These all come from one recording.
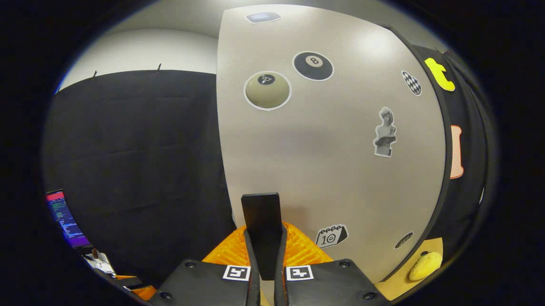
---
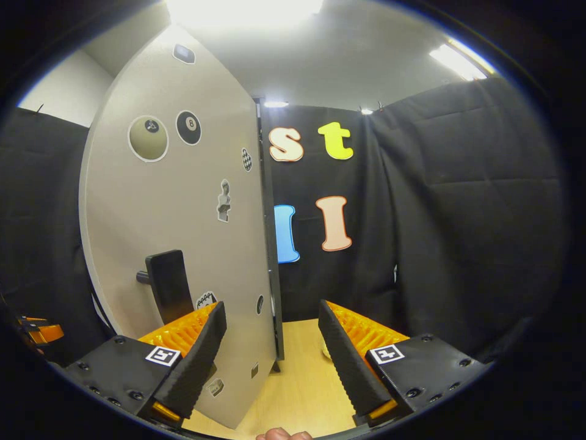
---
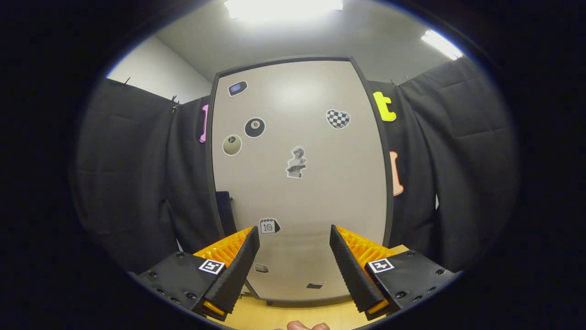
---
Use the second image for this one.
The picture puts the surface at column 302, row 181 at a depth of 973 millimetres.
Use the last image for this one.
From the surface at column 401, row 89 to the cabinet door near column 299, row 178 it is 1105 millimetres.
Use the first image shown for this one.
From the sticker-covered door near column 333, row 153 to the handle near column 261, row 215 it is 97 millimetres.
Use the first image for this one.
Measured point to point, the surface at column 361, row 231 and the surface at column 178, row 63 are 1965 millimetres apart.
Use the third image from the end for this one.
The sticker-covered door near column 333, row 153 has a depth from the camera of 145 millimetres.
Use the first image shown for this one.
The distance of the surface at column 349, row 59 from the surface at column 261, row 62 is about 121 millimetres.
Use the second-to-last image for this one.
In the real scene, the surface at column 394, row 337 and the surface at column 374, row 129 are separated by 1333 millimetres, point to point.
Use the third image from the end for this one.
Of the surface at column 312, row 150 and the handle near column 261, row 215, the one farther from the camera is the surface at column 312, row 150.
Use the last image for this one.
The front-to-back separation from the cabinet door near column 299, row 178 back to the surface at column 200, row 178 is 566 millimetres.
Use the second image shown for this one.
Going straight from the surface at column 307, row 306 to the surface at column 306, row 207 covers 574 millimetres.
